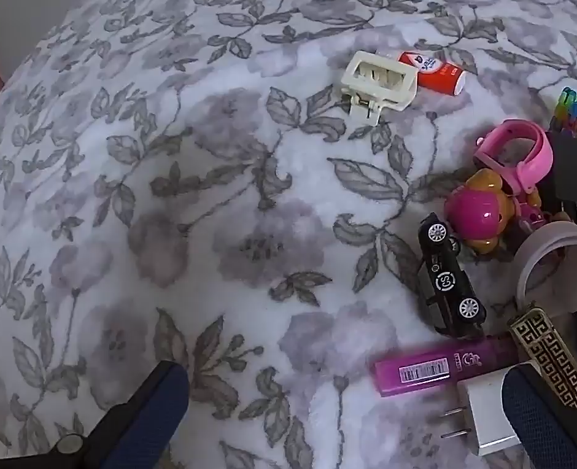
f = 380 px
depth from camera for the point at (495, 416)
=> About 14.7 centimetres
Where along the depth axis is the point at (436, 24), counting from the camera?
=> About 28.4 centimetres
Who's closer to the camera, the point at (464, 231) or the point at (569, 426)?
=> The point at (569, 426)
